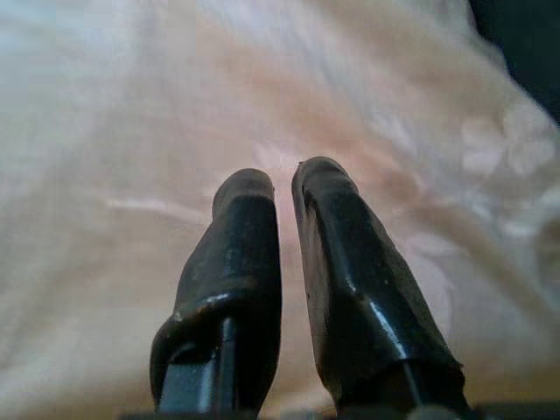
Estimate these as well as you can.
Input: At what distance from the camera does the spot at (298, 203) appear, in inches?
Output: roughly 3.5 in
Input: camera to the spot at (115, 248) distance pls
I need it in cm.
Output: roughly 15.0 cm
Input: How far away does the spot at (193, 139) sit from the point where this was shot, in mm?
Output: roughly 175 mm
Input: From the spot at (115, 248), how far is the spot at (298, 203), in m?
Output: roughly 0.098 m
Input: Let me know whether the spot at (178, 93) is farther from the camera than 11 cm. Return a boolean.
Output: true
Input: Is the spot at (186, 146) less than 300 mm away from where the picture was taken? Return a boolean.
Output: true
